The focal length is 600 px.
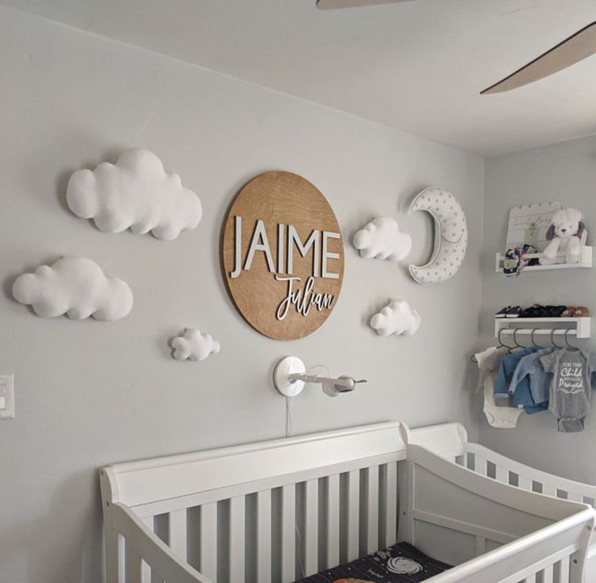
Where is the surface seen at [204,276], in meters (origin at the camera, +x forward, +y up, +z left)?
(1.95, 0.05, 0.30)

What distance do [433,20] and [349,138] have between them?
2.69 ft

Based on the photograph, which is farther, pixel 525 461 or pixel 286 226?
pixel 525 461

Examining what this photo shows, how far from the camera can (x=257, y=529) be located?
1.98 meters

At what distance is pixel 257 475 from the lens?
196 cm

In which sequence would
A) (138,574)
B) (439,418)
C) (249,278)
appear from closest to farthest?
(138,574), (249,278), (439,418)

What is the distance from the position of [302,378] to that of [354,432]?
35cm

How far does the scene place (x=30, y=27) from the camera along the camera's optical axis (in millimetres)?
1609

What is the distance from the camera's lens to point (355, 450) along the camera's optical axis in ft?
7.43

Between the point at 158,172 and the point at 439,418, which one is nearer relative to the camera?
the point at 158,172

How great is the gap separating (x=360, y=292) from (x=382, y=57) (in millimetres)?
934

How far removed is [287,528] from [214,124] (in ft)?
4.58

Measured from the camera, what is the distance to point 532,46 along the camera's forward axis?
5.75 feet

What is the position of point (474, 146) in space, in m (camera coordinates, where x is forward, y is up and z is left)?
(2.82, 0.68, -0.83)

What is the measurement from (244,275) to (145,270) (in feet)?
1.18

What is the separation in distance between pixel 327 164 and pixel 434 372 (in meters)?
1.09

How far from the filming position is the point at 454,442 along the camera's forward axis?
105 inches

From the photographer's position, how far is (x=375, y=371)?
2.48 m

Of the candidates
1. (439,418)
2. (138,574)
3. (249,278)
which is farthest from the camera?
(439,418)

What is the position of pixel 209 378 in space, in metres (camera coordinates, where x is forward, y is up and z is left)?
(1.96, -0.28, 0.29)

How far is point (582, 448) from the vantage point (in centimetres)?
261

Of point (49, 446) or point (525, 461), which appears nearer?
point (49, 446)

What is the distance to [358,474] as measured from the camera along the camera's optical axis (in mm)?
2273
